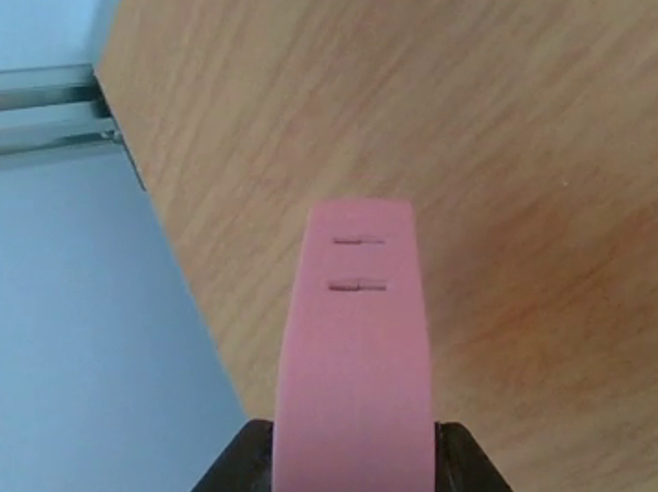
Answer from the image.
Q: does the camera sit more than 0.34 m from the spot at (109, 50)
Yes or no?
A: no
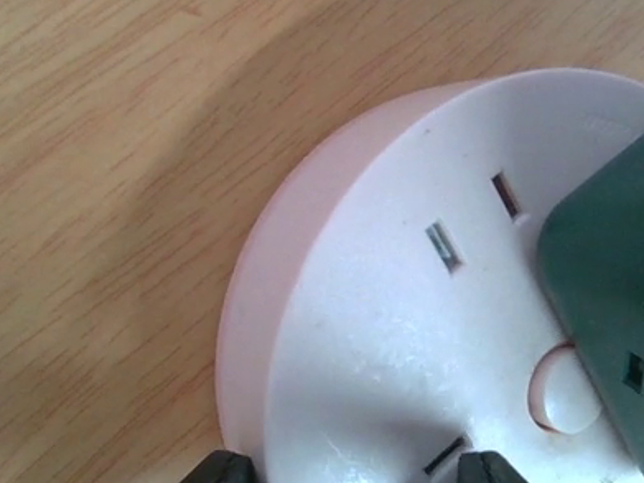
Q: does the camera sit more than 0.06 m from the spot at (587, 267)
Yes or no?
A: yes
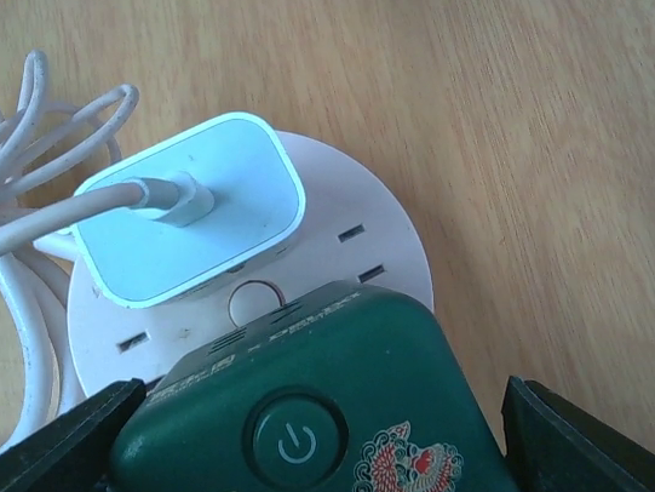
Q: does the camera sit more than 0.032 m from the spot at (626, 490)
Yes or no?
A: yes
